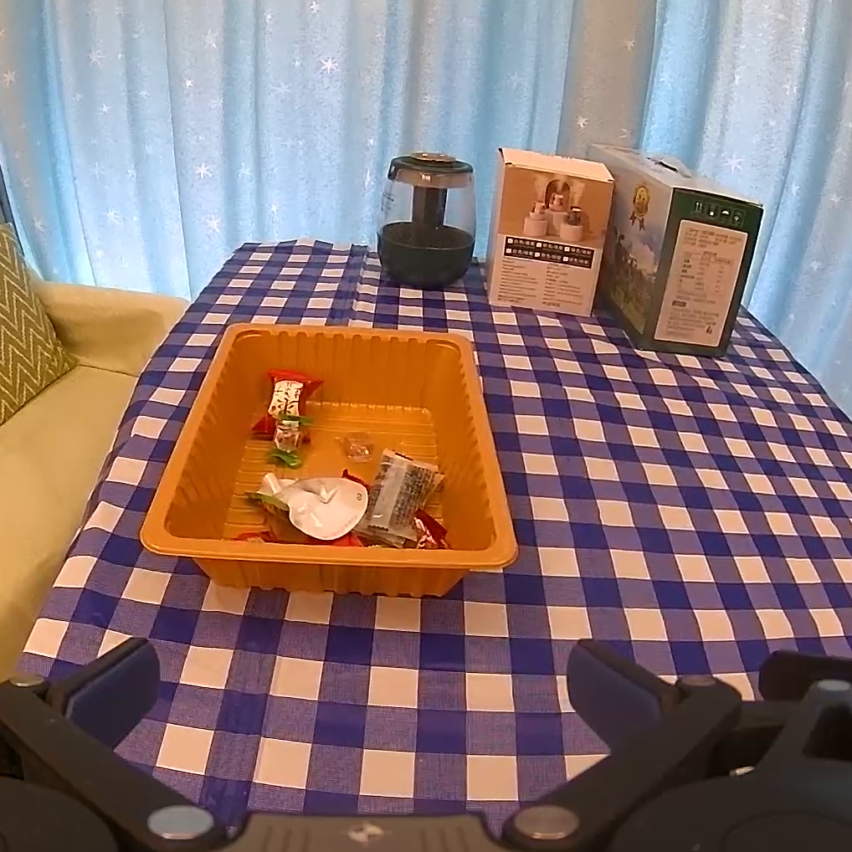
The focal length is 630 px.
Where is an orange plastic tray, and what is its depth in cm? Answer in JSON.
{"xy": [411, 391], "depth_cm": 55.6}
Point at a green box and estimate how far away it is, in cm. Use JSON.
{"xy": [680, 243], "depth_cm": 58.6}
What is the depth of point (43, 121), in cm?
108.2
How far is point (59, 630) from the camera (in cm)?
36.2
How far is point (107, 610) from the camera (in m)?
0.377
